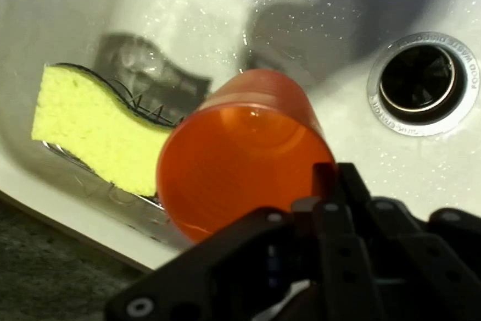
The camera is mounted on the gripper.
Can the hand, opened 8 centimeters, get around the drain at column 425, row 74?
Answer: Nope.
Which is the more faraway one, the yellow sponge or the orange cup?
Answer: yellow sponge
